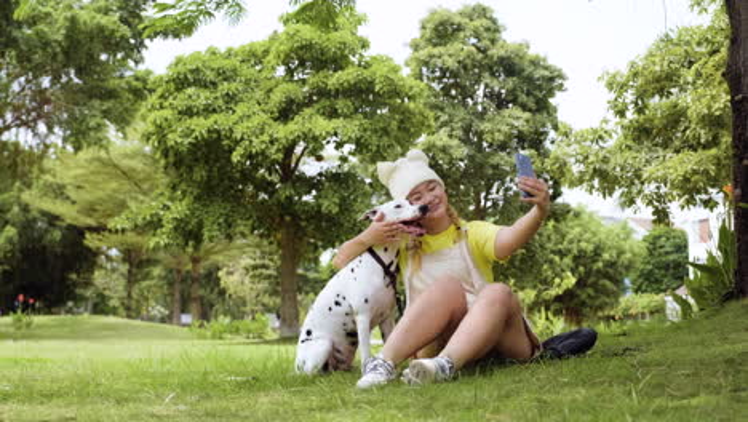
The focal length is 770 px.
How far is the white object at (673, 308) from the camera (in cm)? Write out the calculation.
Edges: (671, 295), (672, 322)
Actual span ≈ 27.0 cm
Span in pixels = √((672 - 671)² + (322 - 295)²) = 27 px
Distance from the camera = focal length × actual span / span in pixels = 770 × 27.0 / 27 = 770.0 cm
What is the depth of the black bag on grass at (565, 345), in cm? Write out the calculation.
Edges: (540, 352), (598, 336)
Actual span ≈ 32.5 cm
Span in pixels = √((598 - 540)² + (352 - 336)²) = 60 px
Distance from the camera = focal length × actual span / span in pixels = 770 × 32.5 / 60 = 417.1 cm
